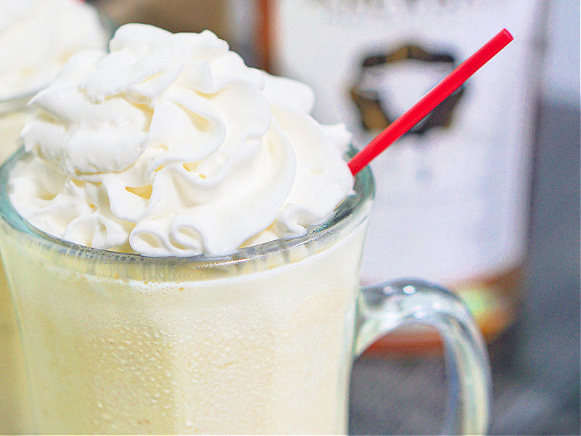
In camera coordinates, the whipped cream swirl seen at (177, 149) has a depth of 276 mm.
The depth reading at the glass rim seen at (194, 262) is 262 mm.
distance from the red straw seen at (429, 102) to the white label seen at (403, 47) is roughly 145 mm
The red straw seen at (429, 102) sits 275 mm from the camera.
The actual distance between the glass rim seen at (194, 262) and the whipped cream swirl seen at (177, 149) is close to 26 mm.
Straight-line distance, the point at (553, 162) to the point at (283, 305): 304 mm.
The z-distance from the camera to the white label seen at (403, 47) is 417 mm.
